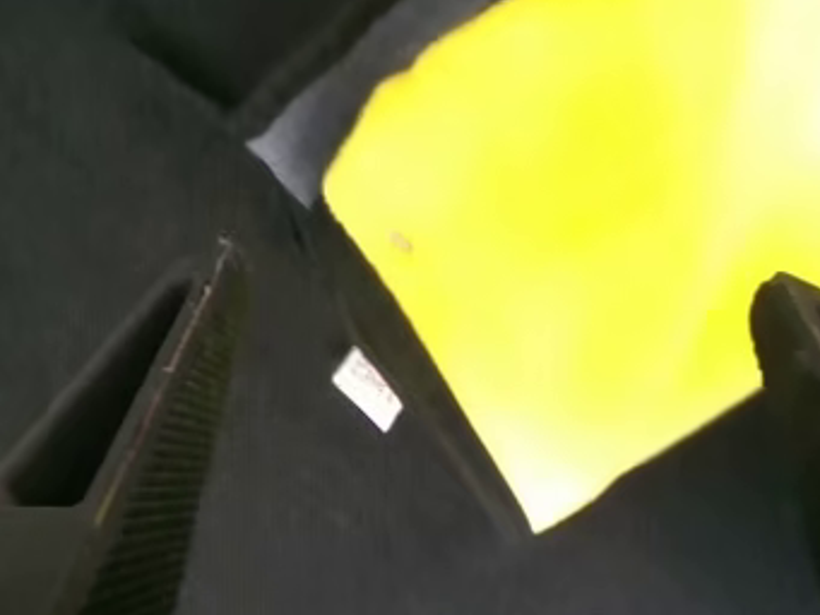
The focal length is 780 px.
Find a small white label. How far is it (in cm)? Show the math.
Position in the image: (366, 387)
Endpoints: (342, 362), (396, 417)
Apparent span = √((396 − 342)² + (417 − 362)²) = 77 px
True span ≈ 2.4 cm
Depth = focal length × true span / apparent span = 780 × 2.4 / 77 = 24.3 cm
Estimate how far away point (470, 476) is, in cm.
24.6
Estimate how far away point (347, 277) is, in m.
0.23
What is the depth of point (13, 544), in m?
0.08
